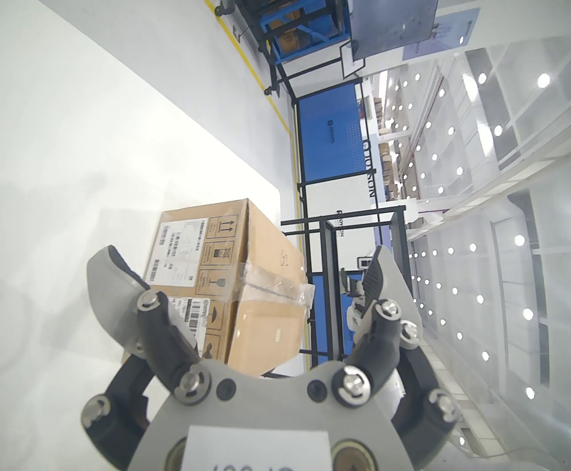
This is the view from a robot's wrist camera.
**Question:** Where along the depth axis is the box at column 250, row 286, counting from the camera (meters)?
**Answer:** It's roughly 0.266 meters from the lens.

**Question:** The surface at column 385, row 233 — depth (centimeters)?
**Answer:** It's 294.9 centimeters away.

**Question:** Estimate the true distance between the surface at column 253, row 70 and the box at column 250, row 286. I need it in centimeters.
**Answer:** Just about 278.1 centimeters.

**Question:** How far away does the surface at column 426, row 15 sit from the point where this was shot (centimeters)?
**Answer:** Maybe 186.3 centimeters.

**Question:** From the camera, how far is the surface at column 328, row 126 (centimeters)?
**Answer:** Estimated at 336.2 centimeters.

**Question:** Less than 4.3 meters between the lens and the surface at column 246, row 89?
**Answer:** yes

